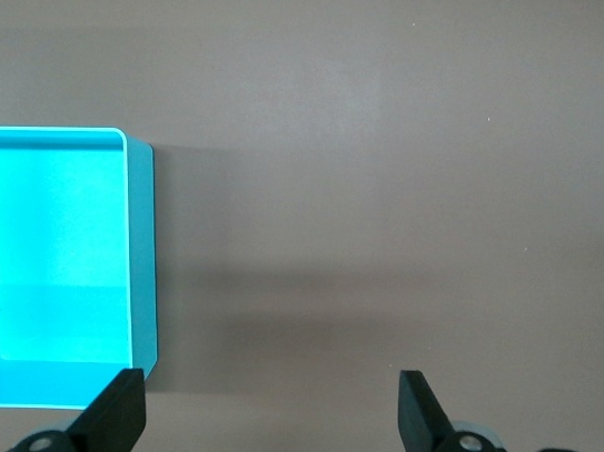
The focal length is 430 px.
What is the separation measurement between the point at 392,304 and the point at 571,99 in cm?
34.7

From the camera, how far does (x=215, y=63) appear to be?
0.54m

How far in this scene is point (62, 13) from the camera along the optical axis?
21.24 inches

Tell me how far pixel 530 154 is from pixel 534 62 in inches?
4.52

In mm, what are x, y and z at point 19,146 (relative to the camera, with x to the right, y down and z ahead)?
(-373, -106, 562)

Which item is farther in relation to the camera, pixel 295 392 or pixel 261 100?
pixel 295 392

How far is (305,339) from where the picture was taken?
58.7 cm

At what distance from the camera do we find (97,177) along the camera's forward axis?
566 millimetres

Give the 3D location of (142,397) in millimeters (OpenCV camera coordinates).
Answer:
(-55, 60, 151)

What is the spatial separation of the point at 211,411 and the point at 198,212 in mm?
279

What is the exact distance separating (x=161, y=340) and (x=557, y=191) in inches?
22.09

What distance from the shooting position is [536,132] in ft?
1.78

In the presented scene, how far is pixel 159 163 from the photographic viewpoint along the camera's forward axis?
561 mm

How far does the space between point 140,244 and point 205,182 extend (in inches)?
4.50

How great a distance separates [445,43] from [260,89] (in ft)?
0.78

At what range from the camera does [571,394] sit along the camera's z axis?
58.7cm

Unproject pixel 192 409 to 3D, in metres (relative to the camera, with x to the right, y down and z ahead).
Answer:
(-0.152, 0.256, 0.604)

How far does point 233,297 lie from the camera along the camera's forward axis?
582mm

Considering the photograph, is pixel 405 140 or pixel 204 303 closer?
pixel 405 140

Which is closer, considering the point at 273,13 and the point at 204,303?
the point at 273,13

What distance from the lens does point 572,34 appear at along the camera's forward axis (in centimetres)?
52.6
